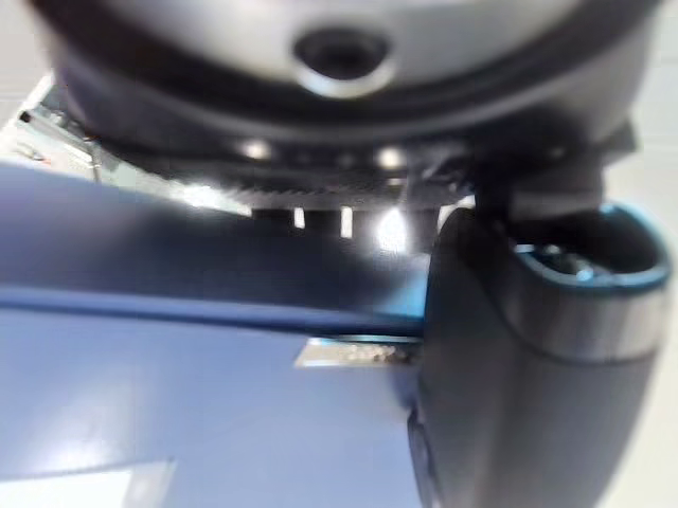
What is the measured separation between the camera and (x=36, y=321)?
0.046m

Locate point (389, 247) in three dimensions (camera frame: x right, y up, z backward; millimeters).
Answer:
(10, 8, -85)

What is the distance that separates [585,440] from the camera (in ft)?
0.139

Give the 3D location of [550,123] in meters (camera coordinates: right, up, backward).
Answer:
(0.026, 0.020, -0.041)

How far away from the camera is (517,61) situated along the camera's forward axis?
0.038 meters

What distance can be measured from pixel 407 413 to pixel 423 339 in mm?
24

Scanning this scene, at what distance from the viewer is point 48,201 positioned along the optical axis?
0.055 metres

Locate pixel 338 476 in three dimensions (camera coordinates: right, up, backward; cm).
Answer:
(-0.4, -5.1, -8.0)

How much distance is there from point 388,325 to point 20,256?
61 mm

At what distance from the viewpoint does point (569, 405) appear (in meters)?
0.040

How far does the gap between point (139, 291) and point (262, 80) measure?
0.119ft

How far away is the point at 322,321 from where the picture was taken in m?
0.060

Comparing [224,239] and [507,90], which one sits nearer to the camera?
[507,90]

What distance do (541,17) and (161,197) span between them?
72 mm

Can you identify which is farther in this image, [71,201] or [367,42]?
[71,201]

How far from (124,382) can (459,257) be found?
0.059 meters

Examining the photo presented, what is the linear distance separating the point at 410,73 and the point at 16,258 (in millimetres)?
61

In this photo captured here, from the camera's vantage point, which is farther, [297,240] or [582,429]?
[297,240]

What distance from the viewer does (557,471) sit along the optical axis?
0.044 m

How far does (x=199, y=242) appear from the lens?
61 mm

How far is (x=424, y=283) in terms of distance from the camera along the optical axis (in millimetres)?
77
